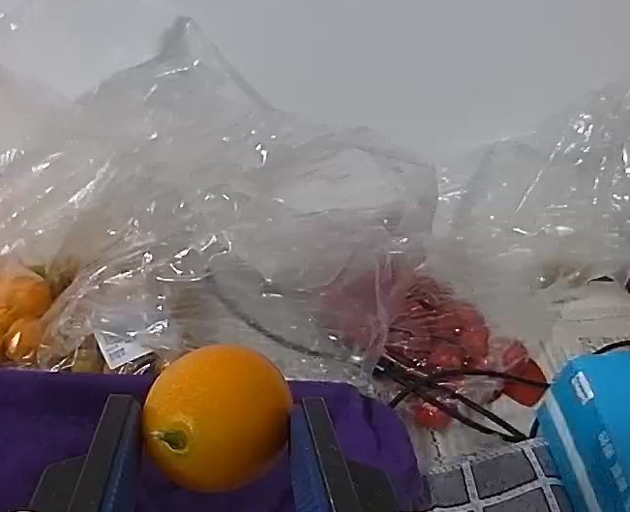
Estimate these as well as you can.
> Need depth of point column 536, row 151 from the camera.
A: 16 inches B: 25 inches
A: 16 inches
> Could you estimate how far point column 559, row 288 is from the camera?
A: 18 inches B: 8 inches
A: 18 inches
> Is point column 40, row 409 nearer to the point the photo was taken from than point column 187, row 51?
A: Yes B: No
A: Yes
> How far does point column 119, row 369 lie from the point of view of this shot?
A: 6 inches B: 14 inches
B: 14 inches
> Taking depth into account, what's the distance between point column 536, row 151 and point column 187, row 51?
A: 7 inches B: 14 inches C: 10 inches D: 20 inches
C: 10 inches
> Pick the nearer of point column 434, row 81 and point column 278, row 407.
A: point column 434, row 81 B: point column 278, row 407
B: point column 278, row 407
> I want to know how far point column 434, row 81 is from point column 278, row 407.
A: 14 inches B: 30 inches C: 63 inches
A: 14 inches
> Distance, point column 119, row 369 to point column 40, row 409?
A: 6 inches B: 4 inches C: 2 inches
C: 2 inches
